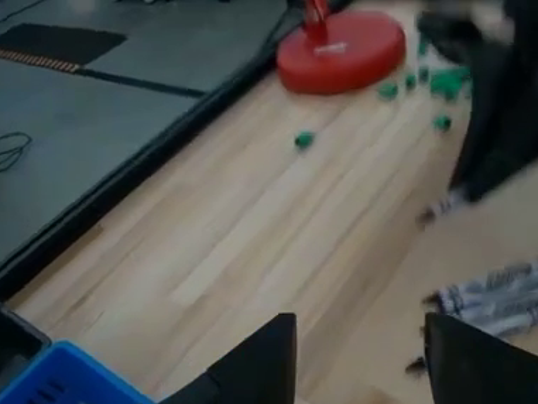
- The blue basket at <67, 393> sits on which side of the fingers, left or right?
- Left.
- How far does the hand have to reach forward to get level with the blue basket at <67, 393>? Report lengths in centimetres.
- 12.4 centimetres.
